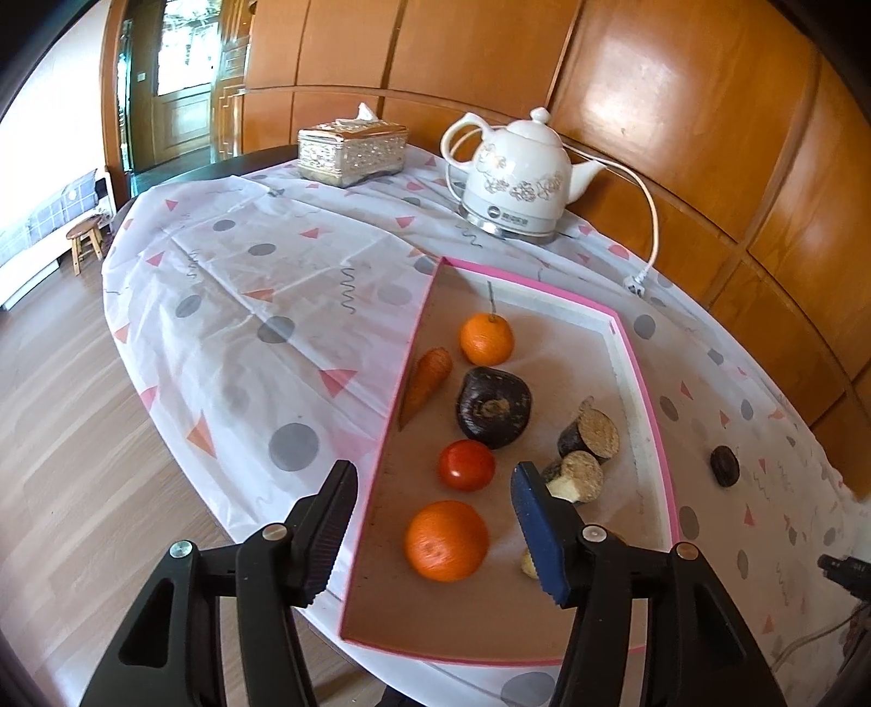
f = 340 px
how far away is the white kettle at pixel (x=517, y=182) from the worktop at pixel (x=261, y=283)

~32.8 centimetres

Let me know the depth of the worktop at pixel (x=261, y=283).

~27.0 centimetres

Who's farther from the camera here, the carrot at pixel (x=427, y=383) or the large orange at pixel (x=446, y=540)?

the carrot

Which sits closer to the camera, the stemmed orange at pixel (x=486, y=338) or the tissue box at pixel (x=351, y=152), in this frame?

the stemmed orange

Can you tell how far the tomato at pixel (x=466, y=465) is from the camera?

~17.0 centimetres

